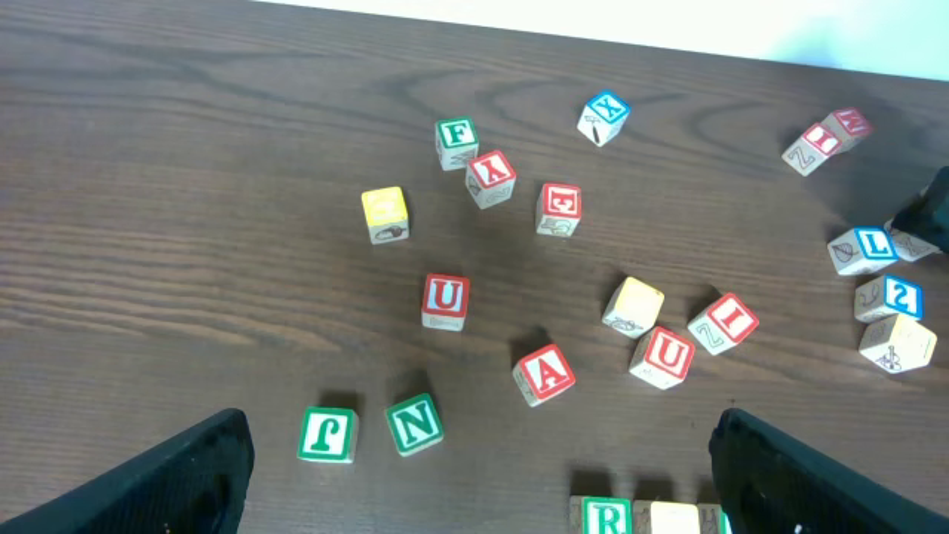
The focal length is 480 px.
Which way the block at <638, 298> moves to reach the baseball-face cube at <493, 177>, left or right in the image: left.
To reach the block at <638, 298>, the plain cube at <897, 343> would have to move horizontally in the image, toward the left.
The answer for where the baseball-face cube at <493, 177> is vertically in the image relative to the plain cube at <897, 343> is up.
Considering only the image's vertical axis, the way the block at <638, 298> lies from the baseball-face cube at <493, 177> is down.
